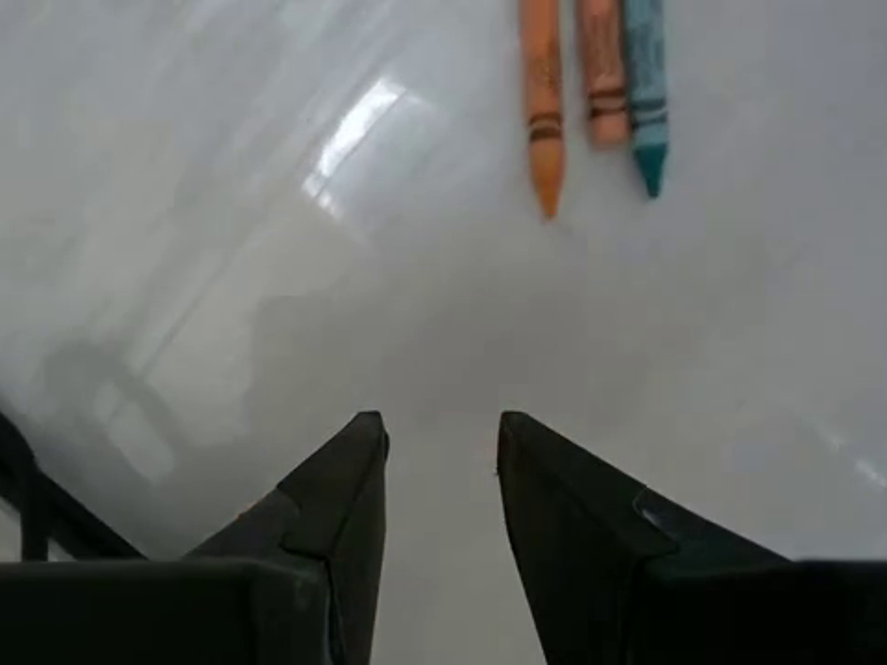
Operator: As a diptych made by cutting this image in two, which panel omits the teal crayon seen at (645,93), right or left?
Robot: left
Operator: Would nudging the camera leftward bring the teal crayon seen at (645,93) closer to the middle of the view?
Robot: no
